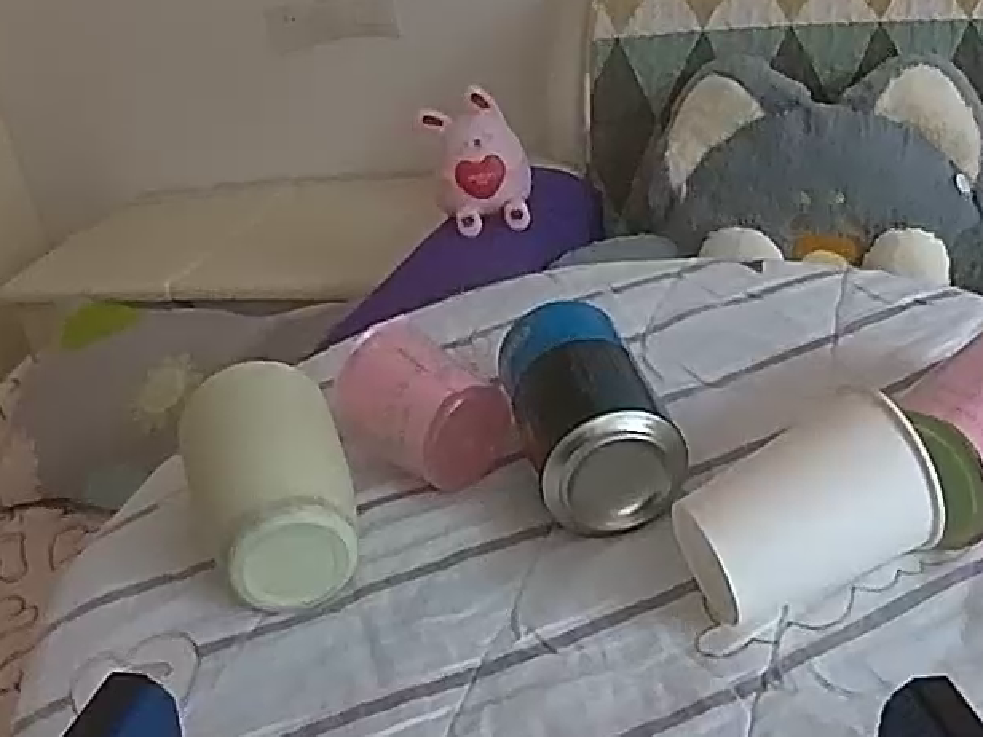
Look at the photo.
Q1. Which side of the frame should the arm head for if it wants to avoid the grey cat plush: right or left?
A: right
B: left
A1. B

Q2. If someone denied that the pink cup near [406, 402] is farther from the camera than the grey cat plush, would they be right or wrong?
A: right
B: wrong
A2. A

Q3. Which way do you tap the grey cat plush, left or right in this view, to close the gap between it and the pink cup near [406, 402]?
A: left
B: right
A3. A

Q4. If you swept your gaze across the photo from one side edge to the other, which edge, right or left, should you start from to reach the white paper cup near [841, 495] as late as possible?
A: left
B: right
A4. A

Q5. Scanning the photo from the right edge inward, does the pink cup near [406, 402] show up earlier than the white paper cup near [841, 495]?
A: no
B: yes
A5. A

Q6. If two balls were rolled at equal speed straight from the camera, one to the pink cup near [406, 402] and one to the grey cat plush, which object would be hit first, the pink cup near [406, 402] or the grey cat plush?
A: the pink cup
B: the grey cat plush
A6. A

